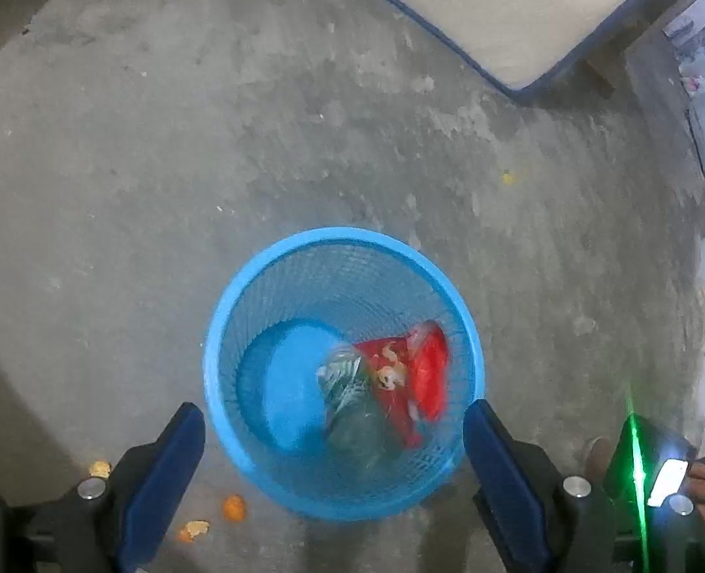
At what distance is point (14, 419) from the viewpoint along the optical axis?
365mm

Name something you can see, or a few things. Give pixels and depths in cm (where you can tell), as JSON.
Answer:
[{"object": "red snack wrapper", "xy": [400, 383], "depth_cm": 40.8}, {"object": "green plastic bottle", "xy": [353, 410]}, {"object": "blue mesh basket", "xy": [334, 235]}]

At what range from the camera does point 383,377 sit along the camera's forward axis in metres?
0.435

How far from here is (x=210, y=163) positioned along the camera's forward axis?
56.0cm

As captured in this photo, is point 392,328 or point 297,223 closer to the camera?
point 392,328

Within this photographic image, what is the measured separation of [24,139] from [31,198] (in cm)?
12.9

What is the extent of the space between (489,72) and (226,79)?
637mm

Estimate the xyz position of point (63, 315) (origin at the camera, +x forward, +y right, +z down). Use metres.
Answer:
(0.430, -0.380, 0.034)

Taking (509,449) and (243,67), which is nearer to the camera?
(509,449)

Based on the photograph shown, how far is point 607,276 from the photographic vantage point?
809 millimetres

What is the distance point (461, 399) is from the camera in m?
0.356

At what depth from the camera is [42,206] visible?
0.454 meters

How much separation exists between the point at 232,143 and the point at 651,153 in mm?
1490

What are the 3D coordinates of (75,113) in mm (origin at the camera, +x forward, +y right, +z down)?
(507, -456, -297)

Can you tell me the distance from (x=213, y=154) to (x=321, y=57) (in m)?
0.323

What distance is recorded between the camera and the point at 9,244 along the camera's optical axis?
0.421 meters

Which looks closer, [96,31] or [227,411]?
[227,411]

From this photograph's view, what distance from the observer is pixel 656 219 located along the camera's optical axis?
1014 millimetres
